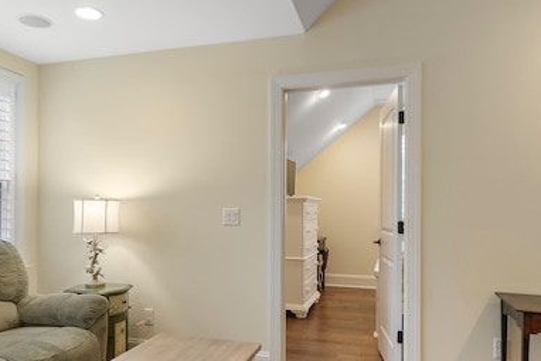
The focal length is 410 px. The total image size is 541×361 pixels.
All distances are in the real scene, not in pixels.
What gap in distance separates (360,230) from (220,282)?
3900 mm

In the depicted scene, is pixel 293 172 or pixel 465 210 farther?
pixel 293 172

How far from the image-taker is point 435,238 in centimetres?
265

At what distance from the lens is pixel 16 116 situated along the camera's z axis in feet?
10.8

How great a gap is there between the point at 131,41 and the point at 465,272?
2.79m

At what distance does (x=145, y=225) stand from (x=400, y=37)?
2242 millimetres

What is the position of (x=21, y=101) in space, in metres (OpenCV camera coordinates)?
(-2.06, -0.65, 3.32)

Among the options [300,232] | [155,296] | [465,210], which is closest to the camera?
[465,210]

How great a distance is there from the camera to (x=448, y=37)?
8.97 feet

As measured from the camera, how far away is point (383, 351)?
325cm

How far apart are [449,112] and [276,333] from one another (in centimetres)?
184

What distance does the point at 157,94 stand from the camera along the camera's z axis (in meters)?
3.20

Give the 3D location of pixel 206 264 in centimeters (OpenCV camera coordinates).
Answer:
(-49, 63, 301)

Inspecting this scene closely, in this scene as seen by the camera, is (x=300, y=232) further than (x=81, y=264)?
Yes

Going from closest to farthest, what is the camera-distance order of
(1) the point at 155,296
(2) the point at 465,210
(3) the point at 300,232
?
(2) the point at 465,210, (1) the point at 155,296, (3) the point at 300,232

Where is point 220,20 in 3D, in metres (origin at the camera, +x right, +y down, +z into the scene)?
(-0.34, -1.03, 2.76)

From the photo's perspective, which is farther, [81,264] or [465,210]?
[81,264]

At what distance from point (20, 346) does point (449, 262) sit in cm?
253

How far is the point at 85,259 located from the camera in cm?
328

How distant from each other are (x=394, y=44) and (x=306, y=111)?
1.54 meters

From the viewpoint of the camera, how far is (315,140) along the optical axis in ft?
18.3

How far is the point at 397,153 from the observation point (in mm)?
2945

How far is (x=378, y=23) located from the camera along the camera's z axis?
2841mm
